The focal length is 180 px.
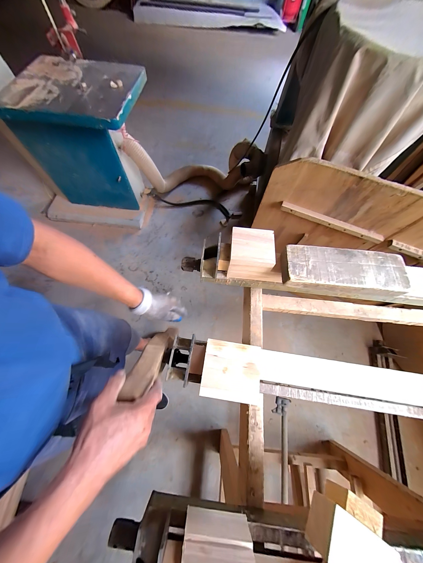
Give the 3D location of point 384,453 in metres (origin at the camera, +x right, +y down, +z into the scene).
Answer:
(0.927, 0.921, 0.985)

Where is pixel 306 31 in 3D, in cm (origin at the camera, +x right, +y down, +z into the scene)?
(35.2, -92.7, 68.1)

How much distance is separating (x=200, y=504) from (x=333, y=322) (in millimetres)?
1270

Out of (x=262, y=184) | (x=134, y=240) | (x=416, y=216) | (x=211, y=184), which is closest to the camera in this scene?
(x=416, y=216)

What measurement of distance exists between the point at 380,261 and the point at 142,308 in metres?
0.625

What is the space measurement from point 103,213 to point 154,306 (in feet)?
5.159

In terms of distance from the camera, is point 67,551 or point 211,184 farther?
point 211,184

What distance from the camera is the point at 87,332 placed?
1.573 ft

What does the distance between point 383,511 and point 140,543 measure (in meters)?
0.842

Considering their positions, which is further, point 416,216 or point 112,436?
point 416,216

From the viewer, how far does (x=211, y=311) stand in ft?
4.452

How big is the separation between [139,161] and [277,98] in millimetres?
978

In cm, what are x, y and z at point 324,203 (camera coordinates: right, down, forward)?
(41.6, -28.7, 67.6)

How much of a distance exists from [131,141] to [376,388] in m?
1.643

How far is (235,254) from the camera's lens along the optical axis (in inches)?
19.04

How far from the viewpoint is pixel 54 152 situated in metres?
1.212

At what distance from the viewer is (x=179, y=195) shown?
71.93 inches

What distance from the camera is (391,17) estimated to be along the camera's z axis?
0.540m

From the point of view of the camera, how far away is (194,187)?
1.837 meters

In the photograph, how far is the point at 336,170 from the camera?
21.86 inches

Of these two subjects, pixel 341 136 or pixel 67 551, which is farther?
pixel 67 551

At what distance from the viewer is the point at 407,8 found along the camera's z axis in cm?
52.9

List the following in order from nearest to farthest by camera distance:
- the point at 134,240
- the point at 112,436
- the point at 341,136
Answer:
the point at 112,436 → the point at 341,136 → the point at 134,240
